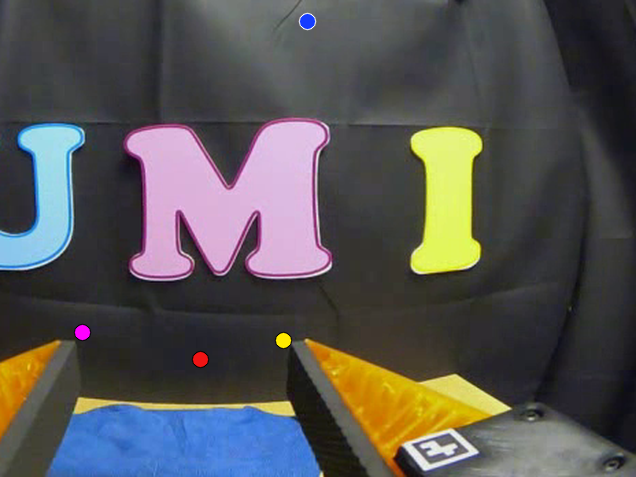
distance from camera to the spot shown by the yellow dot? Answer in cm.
82.3 centimetres.

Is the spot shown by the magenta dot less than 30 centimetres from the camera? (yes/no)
No.

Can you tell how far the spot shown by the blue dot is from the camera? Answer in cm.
75.7 centimetres.

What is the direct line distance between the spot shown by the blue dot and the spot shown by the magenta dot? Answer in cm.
80.8 centimetres.

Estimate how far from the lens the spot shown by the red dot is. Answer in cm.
79.6 centimetres.

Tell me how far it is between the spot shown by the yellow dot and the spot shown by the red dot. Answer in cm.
15.9 centimetres.

